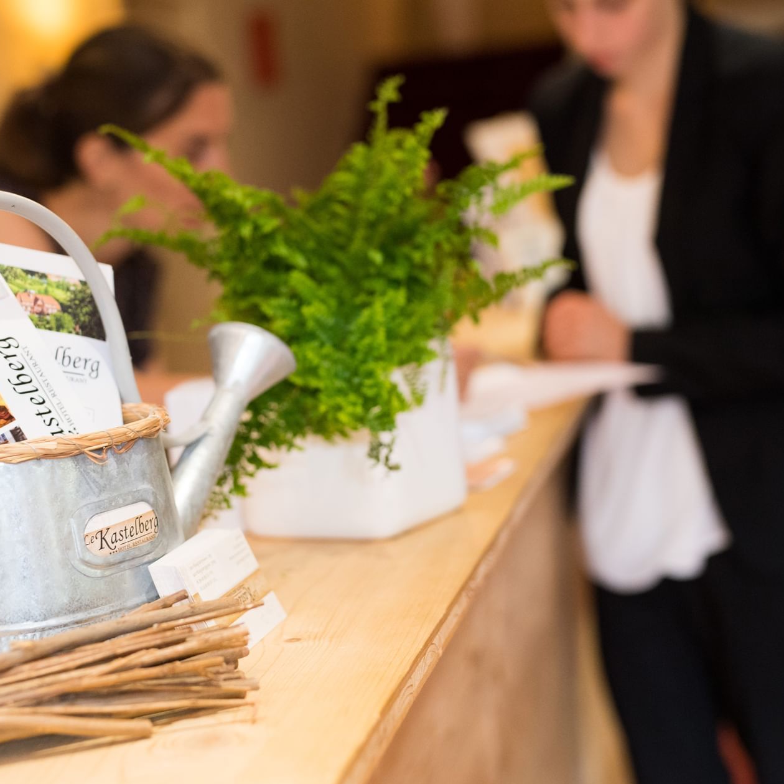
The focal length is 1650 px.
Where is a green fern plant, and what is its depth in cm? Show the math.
Location: (347, 279)
Edges: (221, 475), (533, 153)
Apparent span = √((533 − 221)² + (475 − 153)²) = 448 px
Real span ≈ 35.7 cm
Distance from the camera = focal length × real span / apparent span = 1650 × 35.7 / 448 = 131.5 cm
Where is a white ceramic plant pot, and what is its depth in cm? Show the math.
Location: (363, 483)
Edges: (246, 528), (457, 437)
Apparent span = √((457 − 246)² + (528 − 437)²) = 230 px
Real span ≈ 19.0 cm
Distance from the camera = focal length × real span / apparent span = 1650 × 19.0 / 230 = 136.3 cm
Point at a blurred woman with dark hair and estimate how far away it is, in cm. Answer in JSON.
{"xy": [85, 197], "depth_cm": 189.4}
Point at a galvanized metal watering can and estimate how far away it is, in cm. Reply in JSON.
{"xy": [36, 501], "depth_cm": 102.5}
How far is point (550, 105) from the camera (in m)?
2.071
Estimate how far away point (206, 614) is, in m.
1.037
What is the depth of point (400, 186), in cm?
129.4
